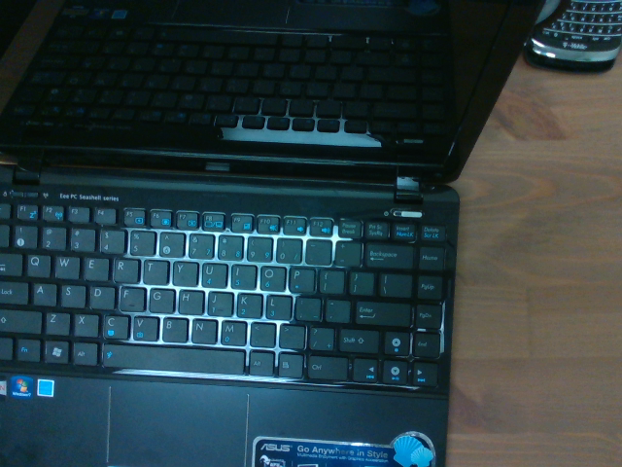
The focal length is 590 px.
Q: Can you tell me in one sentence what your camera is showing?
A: It shows an open black ASUS laptop on a wooden surface, with part of a phone that has a small keyboard at the top right.
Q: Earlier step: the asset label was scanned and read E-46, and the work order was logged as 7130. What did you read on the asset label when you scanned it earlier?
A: E-46
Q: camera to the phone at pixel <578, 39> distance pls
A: 35.8 cm
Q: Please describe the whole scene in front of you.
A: An open black laptop takes up most of the view, with its keyboard lit by a glare and the keys reflected in its dark, glossy screen. Stickers sit on the palm rest, including an ASUS one with a blue shell design. To the right is bare light brown wood, and a dark phone with a physical keyboard is partly in view in the top corner.
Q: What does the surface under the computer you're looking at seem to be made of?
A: Wood
